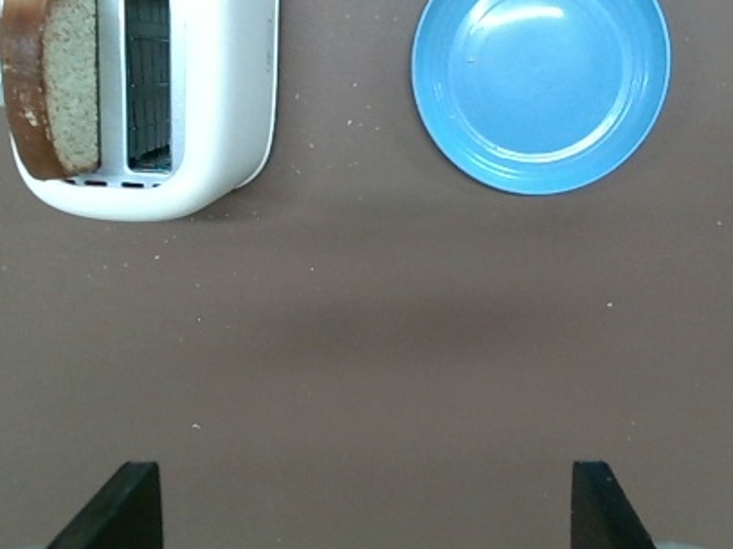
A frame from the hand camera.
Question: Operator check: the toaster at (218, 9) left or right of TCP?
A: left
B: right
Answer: A: left

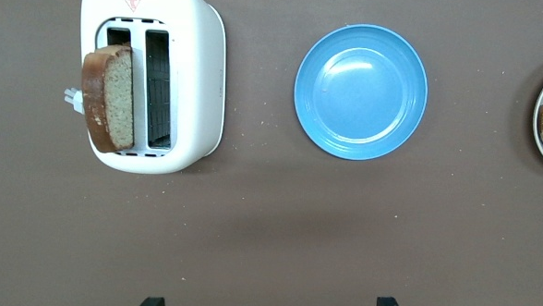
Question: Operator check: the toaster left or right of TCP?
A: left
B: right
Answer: A: left

